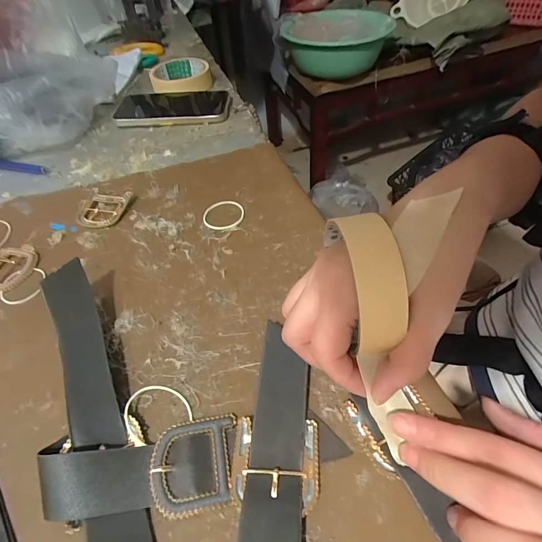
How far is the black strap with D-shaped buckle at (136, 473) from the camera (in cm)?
19.2
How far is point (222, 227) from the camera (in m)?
0.34
